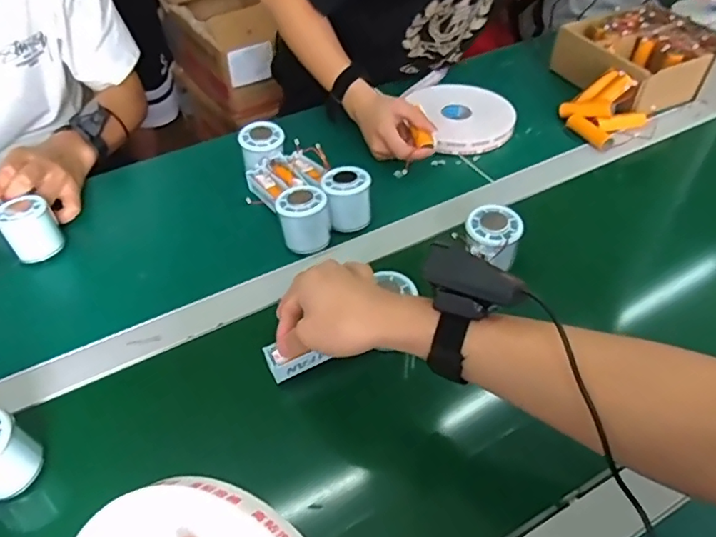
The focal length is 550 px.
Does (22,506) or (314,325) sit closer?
(314,325)

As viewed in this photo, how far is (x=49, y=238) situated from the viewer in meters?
0.62

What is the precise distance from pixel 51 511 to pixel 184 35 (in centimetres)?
106.3

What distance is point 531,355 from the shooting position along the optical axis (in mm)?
367

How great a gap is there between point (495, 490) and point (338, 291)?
0.29 metres

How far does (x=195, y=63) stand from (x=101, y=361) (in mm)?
959

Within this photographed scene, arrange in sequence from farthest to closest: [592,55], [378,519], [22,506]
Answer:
[592,55] > [378,519] > [22,506]

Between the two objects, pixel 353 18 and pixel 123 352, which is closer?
pixel 123 352

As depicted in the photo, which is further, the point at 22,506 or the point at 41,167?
the point at 41,167

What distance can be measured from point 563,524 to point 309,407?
245 millimetres

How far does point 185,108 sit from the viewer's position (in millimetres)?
1501

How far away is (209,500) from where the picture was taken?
0.23m

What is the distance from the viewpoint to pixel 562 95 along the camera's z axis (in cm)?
87.1

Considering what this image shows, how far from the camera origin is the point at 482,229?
57.4cm

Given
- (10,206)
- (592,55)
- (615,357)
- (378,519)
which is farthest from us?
(592,55)

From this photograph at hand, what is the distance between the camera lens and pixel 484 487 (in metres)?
0.56

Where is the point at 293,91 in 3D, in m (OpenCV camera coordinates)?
(-0.119, -0.325, 0.998)

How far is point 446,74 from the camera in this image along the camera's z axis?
914 millimetres

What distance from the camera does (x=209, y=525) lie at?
23.2 centimetres

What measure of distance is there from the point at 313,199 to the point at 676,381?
388 millimetres

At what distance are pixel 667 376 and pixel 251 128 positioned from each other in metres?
0.55

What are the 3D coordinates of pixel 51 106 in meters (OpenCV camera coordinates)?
(-0.492, -0.260, 0.865)

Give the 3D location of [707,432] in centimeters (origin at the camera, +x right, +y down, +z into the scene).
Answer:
(19.7, 9.3, 31.4)
